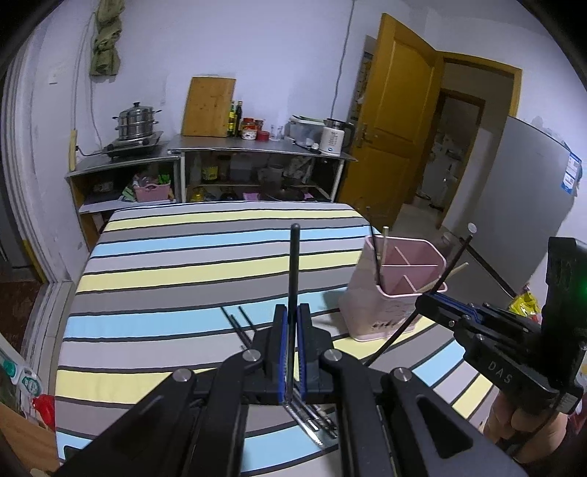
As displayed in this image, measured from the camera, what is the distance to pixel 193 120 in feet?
4.006

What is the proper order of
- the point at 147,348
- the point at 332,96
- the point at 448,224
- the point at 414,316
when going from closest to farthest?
the point at 414,316, the point at 147,348, the point at 332,96, the point at 448,224

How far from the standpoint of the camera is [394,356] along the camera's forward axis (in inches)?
12.21

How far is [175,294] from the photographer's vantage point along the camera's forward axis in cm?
33.8

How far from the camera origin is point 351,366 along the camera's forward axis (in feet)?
0.232

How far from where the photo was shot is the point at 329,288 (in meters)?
0.415

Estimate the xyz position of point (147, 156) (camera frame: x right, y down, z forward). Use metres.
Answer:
(-0.739, -0.494, 0.932)

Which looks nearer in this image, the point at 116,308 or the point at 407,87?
the point at 116,308

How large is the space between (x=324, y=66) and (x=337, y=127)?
2.085ft

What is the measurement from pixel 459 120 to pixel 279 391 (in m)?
3.878

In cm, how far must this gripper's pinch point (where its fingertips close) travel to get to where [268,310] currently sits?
23.4

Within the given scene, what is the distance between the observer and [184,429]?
0.045m

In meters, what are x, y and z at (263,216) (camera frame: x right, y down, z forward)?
(-0.068, -0.092, 0.590)

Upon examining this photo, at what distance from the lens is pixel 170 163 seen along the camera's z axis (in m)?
1.054

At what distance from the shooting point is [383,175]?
1.683 metres

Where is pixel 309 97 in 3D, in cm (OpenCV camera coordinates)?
(15.3, -115.7, 142.0)

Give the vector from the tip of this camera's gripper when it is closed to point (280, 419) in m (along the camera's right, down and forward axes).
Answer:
(-0.011, 0.169, 0.088)

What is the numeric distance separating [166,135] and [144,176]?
0.437 metres

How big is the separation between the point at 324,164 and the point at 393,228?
1142 mm

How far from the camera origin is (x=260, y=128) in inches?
56.01

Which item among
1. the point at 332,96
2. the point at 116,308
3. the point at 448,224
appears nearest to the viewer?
the point at 116,308

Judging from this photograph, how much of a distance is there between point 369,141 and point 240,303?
1535 mm

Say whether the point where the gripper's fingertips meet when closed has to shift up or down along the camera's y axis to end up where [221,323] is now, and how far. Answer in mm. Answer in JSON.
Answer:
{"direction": "down", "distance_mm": 74}

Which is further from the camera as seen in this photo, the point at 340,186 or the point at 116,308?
the point at 340,186

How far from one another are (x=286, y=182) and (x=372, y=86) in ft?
3.141

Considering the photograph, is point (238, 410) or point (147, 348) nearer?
point (238, 410)

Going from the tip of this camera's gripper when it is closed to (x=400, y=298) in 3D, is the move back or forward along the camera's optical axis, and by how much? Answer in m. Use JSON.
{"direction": "forward", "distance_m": 0.144}
